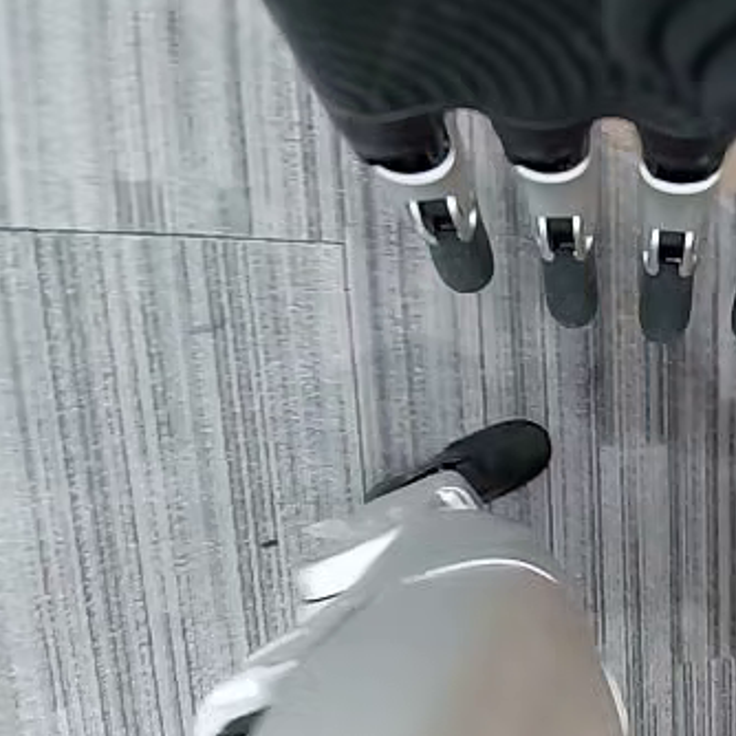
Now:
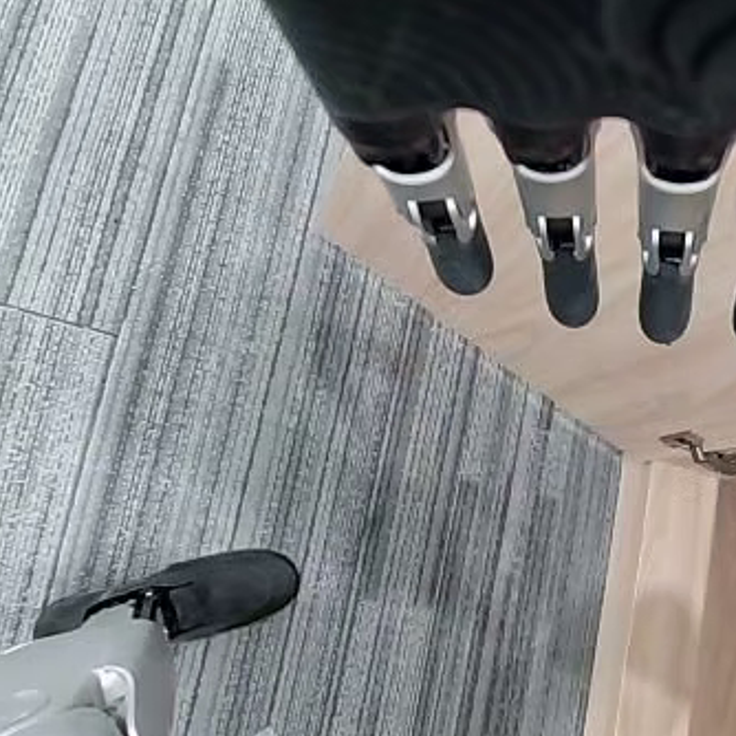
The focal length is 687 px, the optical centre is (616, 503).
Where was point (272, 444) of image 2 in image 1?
[494, 315]
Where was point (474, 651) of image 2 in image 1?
[710, 477]
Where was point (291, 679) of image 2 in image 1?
[561, 523]
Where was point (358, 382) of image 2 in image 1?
hidden
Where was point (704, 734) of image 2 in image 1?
out of view
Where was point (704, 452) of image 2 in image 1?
out of view
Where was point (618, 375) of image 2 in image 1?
out of view
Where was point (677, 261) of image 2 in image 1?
on the gripper
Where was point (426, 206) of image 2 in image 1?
on the gripper
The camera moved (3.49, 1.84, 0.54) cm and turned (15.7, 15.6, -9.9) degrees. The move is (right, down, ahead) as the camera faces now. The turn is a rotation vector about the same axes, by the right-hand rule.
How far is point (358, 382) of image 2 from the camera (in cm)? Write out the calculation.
Same point in image 1: hidden, so can't triangulate
Estimated depth: about 63.7 cm
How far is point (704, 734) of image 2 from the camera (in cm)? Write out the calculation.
Same point in image 1: out of view, so can't triangulate
Estimated depth: about 78.5 cm
